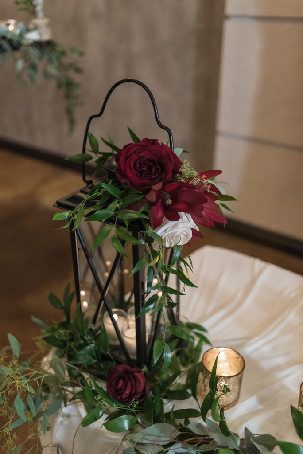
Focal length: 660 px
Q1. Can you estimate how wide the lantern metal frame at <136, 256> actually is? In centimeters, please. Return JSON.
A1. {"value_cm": 13.0}

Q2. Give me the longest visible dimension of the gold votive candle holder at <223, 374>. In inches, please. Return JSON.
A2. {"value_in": 3.3}

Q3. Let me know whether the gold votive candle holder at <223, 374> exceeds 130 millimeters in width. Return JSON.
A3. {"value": false}

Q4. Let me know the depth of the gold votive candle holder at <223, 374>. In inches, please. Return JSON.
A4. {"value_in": 35.2}

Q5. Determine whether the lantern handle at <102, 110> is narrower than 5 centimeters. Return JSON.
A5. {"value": false}

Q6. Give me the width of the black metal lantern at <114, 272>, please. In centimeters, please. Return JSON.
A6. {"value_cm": 13.1}

